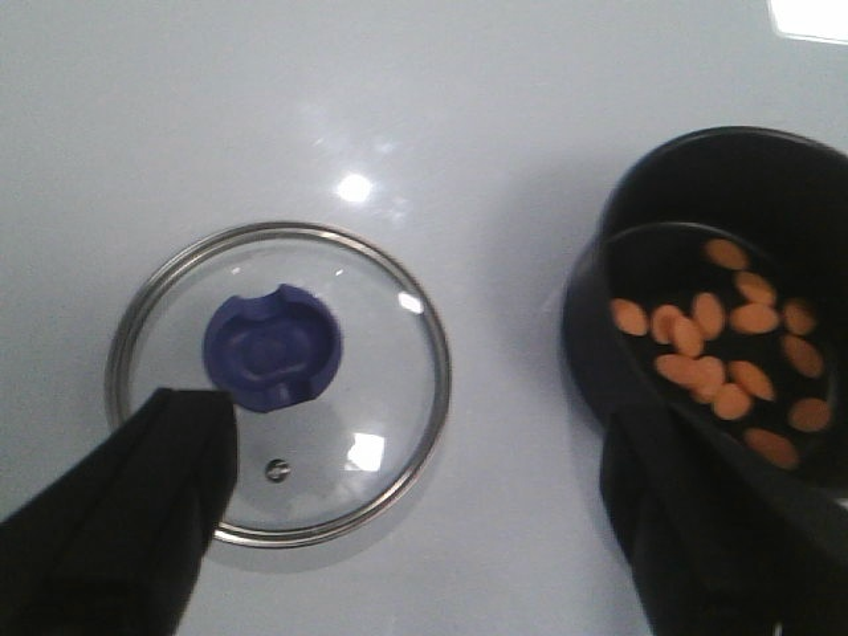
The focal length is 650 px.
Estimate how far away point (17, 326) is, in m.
0.341
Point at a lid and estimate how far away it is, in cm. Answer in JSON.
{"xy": [293, 317], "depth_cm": 29.8}
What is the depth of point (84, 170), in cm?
37.6
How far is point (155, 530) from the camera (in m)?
0.072
